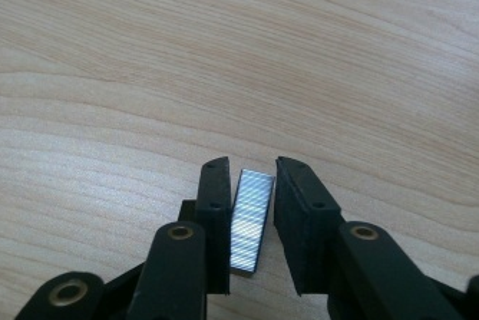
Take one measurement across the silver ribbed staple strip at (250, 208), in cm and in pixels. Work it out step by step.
Physical size ≈ 3.3 cm
Edge pixels: (238, 272), (258, 172)
Size in the image = √((258 - 238)² + (272 - 172)²) = 102 px
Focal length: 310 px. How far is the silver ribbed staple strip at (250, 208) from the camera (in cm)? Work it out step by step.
Distance = focal length · physical size / size in the image = 310 · 3.3 / 102 = 10.0 cm
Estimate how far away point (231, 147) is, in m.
0.127
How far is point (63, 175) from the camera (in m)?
0.123
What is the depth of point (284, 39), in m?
0.148
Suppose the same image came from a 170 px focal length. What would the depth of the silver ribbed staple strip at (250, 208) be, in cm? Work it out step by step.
Distance = focal length · physical size / size in the image = 170 · 3.3 / 102 = 5.5 cm
